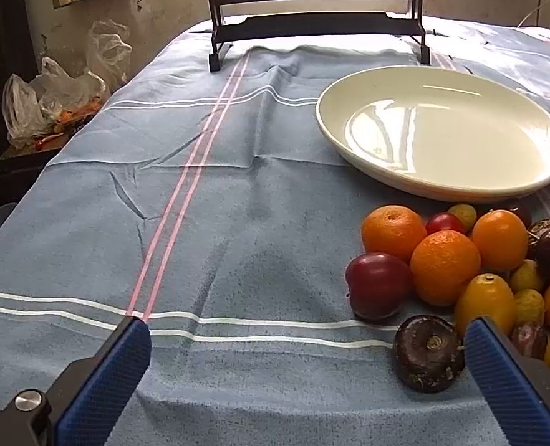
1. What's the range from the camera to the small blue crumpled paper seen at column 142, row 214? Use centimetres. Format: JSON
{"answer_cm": null}
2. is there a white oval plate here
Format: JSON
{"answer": true}
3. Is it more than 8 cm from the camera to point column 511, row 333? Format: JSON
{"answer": true}
